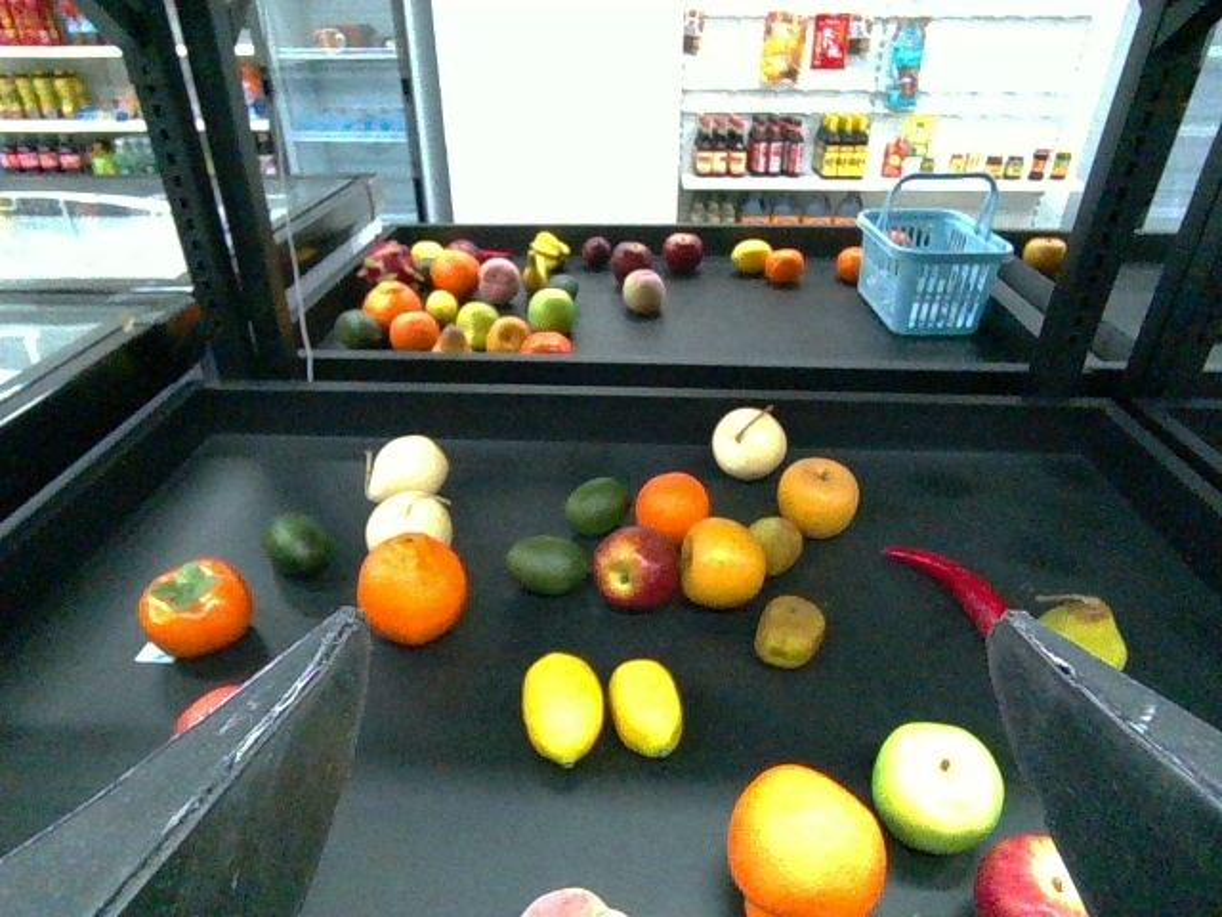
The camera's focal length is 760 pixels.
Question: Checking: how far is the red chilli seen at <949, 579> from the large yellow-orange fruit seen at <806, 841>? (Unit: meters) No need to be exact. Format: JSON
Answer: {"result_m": 0.38}

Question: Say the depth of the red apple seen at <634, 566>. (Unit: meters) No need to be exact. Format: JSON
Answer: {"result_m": 0.70}

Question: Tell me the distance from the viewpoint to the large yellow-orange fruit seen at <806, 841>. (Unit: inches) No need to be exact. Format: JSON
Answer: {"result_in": 17}

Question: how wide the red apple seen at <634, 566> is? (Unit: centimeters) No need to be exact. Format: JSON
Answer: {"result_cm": 8}

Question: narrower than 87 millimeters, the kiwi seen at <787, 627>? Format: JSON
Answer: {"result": true}

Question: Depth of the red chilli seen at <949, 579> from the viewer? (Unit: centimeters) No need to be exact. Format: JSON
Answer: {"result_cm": 74}

